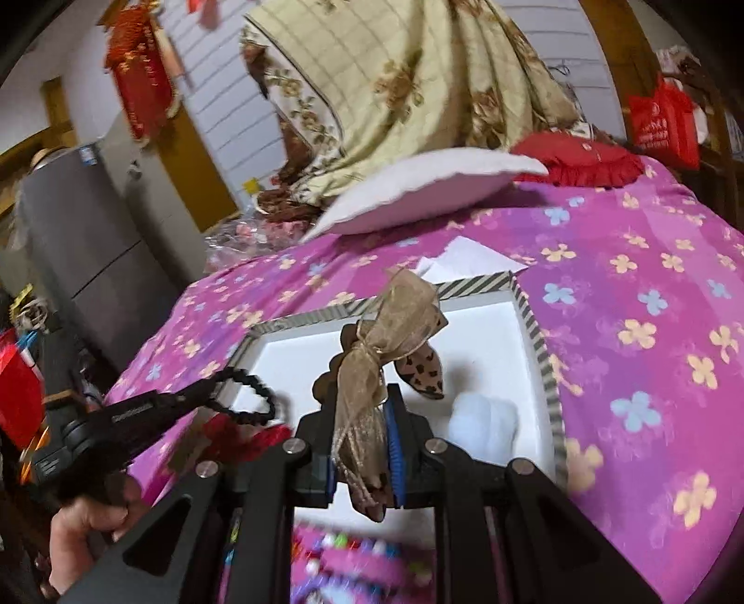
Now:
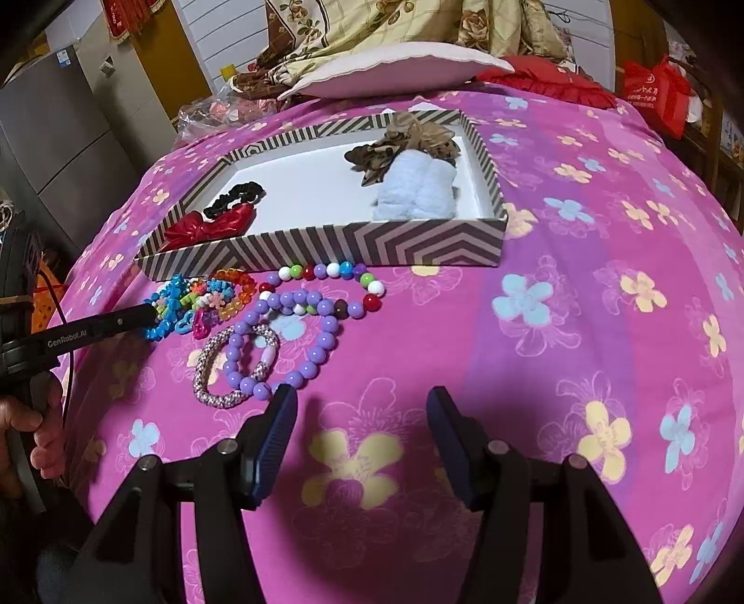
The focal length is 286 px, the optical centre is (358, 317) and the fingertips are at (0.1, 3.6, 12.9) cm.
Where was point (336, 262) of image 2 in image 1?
[384, 541]
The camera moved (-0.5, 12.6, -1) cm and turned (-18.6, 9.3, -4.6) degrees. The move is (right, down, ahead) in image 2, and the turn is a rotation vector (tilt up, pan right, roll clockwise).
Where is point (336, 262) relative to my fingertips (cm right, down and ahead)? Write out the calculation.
Match in image 1: (384, 541)
Lens distortion: too large to triangulate
Depth ≈ 18.6 cm
Right of the camera = (x - centre x) × depth / focal length = (336 - 358) × 18.6 / 286 = -1.4 cm
Down from the camera = (y - centre y) × depth / focal length = (262 - 317) × 18.6 / 286 = -3.6 cm
Offset = (right, down, depth) - fingertips = (-1.4, -3.6, 18.6) - (0.1, 3.6, 12.9) = (-1.5, -7.2, 5.7) cm
Between the fingers? no
